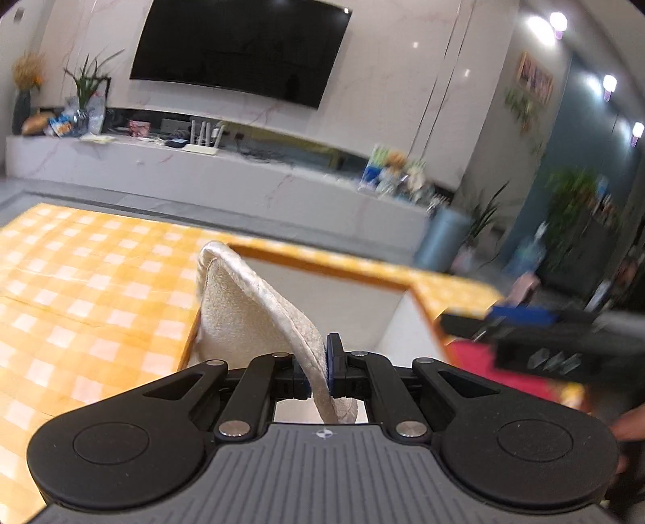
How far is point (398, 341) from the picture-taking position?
306 millimetres

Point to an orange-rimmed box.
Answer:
[323, 262]

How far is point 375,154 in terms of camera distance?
1732 mm

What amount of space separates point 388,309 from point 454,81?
1887 millimetres

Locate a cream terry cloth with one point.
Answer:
(250,306)

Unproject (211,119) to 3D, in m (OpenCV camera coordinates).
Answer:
(-0.646, -0.857, 1.496)

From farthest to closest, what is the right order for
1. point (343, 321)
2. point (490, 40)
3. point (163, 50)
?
1. point (490, 40)
2. point (163, 50)
3. point (343, 321)

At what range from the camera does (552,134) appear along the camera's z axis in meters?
1.732

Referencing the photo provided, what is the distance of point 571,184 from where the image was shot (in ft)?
5.998

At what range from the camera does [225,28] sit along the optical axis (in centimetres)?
115.2

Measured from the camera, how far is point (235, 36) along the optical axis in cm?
118.9

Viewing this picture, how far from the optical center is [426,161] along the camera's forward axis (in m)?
1.802

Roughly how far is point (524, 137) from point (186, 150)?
2.315 meters

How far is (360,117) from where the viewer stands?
5.287 ft

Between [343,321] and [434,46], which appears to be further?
[434,46]

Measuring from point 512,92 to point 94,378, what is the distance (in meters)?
2.487

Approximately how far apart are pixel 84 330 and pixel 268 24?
164.5 cm

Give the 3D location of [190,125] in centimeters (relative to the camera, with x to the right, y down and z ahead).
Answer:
(-76.7, -82.7, 146.9)
